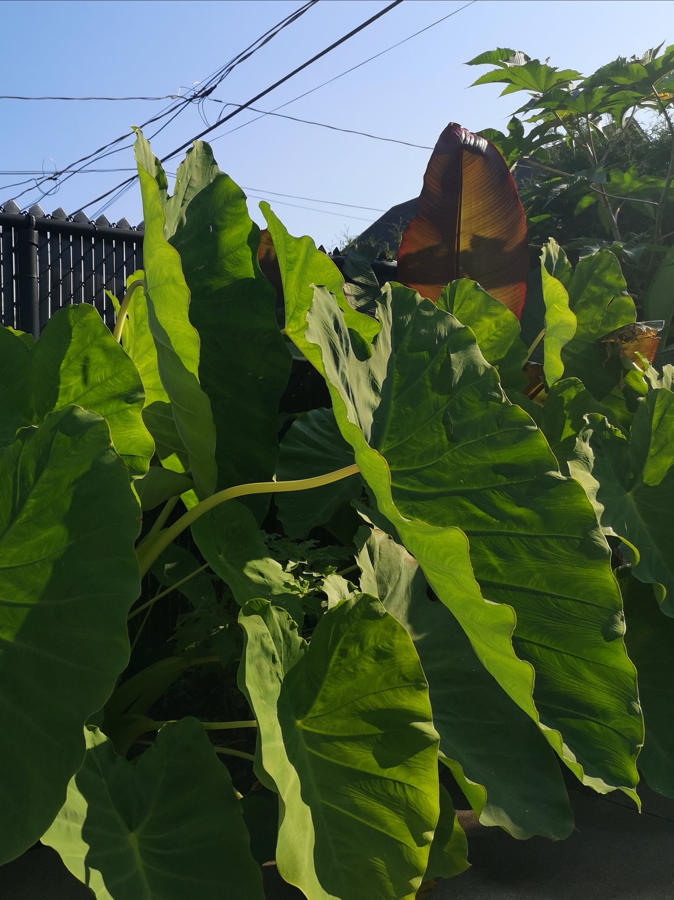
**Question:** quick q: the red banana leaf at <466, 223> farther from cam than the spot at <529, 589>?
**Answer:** yes

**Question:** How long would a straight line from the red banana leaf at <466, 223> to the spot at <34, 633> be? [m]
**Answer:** 1.14 m

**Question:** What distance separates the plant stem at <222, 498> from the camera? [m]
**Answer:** 1.38 m

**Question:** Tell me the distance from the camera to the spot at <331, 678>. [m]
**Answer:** 1.25 m

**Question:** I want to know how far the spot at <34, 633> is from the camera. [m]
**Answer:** 1.13 m

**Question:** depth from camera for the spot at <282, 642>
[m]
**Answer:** 1.25 m

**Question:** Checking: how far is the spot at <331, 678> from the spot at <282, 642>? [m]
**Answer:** 0.07 m

